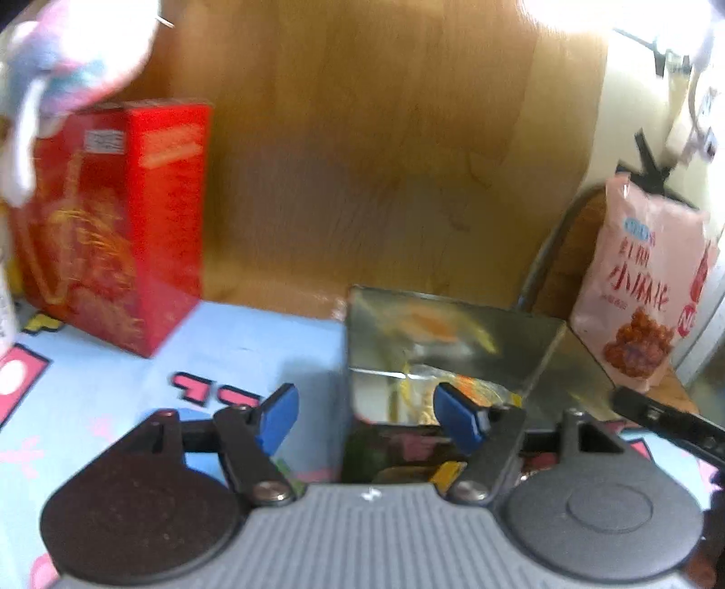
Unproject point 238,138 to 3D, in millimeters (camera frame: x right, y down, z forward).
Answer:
(-119, -156, 258)

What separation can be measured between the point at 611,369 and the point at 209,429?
402 mm

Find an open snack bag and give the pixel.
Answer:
(476, 390)

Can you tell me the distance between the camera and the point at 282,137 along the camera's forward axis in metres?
0.261

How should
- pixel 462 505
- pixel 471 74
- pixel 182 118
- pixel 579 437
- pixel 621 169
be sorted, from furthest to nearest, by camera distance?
pixel 621 169, pixel 471 74, pixel 182 118, pixel 579 437, pixel 462 505

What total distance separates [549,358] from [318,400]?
0.593 feet

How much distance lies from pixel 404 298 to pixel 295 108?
7.32 inches

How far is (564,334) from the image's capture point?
266 millimetres

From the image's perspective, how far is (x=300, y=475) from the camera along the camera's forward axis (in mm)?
193

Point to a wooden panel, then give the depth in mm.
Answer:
(362, 158), 275 mm

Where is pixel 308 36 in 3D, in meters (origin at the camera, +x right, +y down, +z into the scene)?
(-0.052, -0.228, 0.208)

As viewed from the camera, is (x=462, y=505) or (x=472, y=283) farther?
(x=472, y=283)

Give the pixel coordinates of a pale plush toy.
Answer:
(68, 59)

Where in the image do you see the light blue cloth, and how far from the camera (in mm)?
(113, 385), 199 mm

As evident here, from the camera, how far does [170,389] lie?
0.712ft

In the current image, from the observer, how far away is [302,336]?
1.002 ft

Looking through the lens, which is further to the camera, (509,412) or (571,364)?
(571,364)

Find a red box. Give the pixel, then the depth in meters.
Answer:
[113,226], 0.173 meters

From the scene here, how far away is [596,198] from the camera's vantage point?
0.302 metres

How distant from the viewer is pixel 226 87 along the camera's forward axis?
22.9 centimetres

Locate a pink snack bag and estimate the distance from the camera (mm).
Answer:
(643, 290), 275 mm

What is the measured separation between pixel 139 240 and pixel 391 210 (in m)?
0.218

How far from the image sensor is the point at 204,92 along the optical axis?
23.0 centimetres
